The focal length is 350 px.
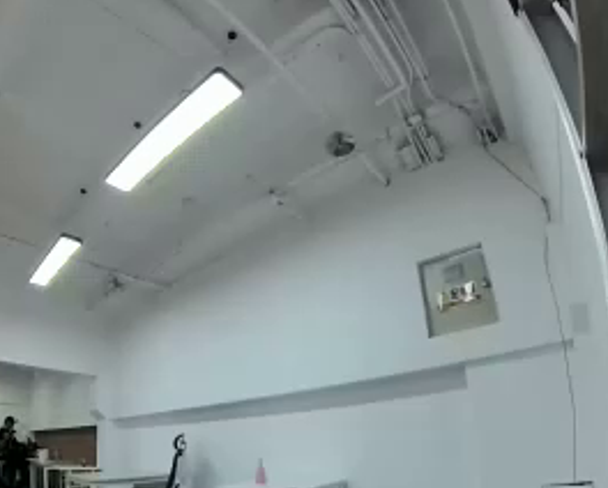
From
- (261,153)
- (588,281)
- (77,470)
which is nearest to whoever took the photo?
(588,281)

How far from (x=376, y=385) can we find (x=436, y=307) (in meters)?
0.684

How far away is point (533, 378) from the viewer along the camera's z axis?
1.603 meters

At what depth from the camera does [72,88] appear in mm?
2315

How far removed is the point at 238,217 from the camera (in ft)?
10.960

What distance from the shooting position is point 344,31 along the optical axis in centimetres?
190.7

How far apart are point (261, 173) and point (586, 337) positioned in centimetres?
263.0

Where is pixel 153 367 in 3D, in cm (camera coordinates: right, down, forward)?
(-184.3, 139.4, 382.6)

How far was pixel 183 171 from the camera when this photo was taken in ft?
9.884

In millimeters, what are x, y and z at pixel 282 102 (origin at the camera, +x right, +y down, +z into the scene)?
(-156, -995, 2485)

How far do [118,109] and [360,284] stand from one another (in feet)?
7.265

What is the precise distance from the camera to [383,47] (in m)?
1.876

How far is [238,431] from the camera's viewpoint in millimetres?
2802

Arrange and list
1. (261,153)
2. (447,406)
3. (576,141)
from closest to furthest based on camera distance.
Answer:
(576,141) → (447,406) → (261,153)

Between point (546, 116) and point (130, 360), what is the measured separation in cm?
487.7

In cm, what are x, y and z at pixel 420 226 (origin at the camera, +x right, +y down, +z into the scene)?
(81.2, -14.2, 242.1)

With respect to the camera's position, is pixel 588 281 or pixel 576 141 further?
pixel 588 281

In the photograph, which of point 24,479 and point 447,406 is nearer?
point 447,406

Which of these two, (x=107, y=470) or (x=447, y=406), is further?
(x=107, y=470)

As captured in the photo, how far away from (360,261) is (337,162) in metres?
0.757

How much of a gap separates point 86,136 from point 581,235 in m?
3.337

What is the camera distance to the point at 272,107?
2.518 meters

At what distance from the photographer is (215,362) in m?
3.179
